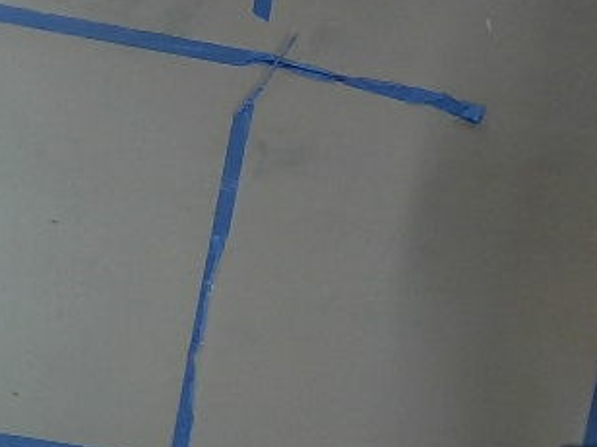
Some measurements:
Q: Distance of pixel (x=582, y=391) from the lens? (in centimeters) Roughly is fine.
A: 56 centimeters
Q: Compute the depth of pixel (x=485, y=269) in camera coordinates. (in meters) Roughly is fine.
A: 0.54 meters
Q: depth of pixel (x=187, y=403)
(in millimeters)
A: 521 millimeters
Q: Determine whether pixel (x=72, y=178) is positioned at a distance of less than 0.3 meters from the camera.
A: no
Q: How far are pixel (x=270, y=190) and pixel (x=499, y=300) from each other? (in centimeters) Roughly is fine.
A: 15 centimeters
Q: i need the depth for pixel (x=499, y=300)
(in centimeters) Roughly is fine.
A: 54 centimeters
